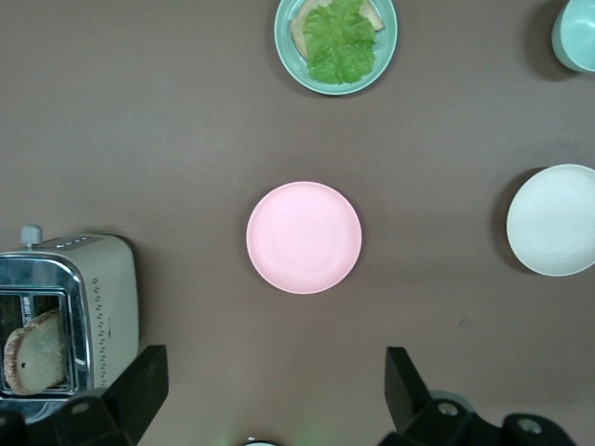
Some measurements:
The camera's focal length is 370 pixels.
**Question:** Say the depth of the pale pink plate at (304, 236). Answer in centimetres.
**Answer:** 65.8 cm

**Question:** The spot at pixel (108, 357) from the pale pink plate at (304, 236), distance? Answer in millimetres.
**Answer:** 364 mm

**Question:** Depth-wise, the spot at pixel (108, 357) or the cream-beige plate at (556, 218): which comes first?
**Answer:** the spot at pixel (108, 357)

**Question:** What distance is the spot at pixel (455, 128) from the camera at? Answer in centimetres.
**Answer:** 63.9 cm

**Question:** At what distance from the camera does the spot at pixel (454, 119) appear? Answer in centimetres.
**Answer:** 63.6 cm

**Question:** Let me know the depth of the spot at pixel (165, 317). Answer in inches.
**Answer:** 26.8 in

